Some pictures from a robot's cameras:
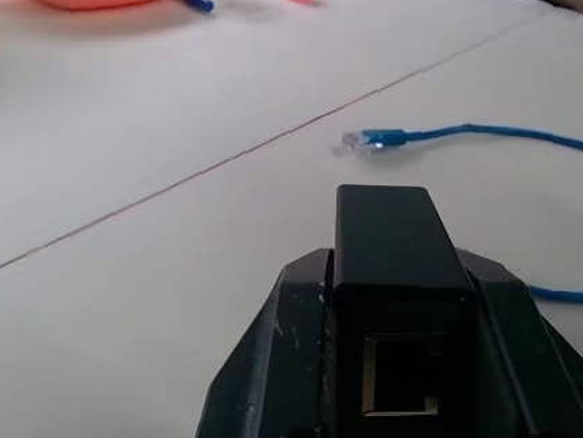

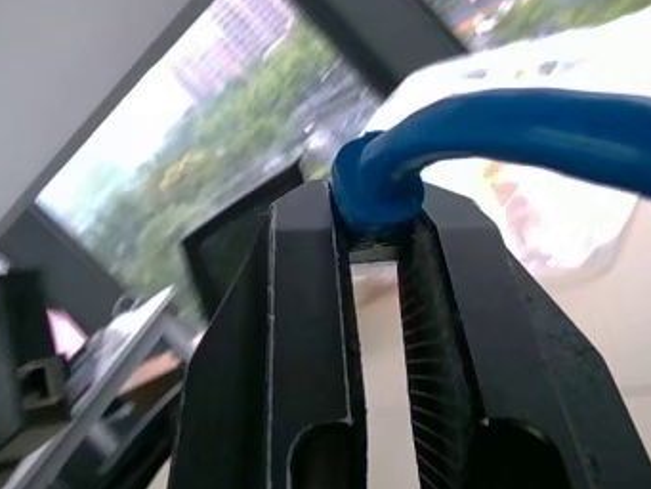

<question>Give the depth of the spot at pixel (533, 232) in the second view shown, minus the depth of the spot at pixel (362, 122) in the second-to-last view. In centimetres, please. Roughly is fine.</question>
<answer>14 centimetres</answer>
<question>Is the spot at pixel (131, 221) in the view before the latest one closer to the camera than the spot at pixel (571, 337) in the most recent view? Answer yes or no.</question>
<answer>no</answer>
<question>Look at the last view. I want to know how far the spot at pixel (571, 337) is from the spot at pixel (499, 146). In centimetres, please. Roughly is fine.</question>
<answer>2 centimetres</answer>
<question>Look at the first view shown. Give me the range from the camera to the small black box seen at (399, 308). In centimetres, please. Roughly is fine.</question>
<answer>7 centimetres</answer>
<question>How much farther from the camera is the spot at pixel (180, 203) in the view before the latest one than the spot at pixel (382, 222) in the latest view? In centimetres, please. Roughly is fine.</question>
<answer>16 centimetres</answer>
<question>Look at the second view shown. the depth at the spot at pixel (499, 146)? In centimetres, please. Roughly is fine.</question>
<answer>6 centimetres</answer>
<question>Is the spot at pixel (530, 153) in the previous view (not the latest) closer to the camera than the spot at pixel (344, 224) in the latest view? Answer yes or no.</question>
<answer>no</answer>
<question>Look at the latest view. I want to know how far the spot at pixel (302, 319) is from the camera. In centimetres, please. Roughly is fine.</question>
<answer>7 centimetres</answer>
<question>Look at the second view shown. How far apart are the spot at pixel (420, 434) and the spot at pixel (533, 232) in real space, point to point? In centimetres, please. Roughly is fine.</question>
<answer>40 centimetres</answer>
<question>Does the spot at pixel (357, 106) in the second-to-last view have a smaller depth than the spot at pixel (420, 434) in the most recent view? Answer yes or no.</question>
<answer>no</answer>
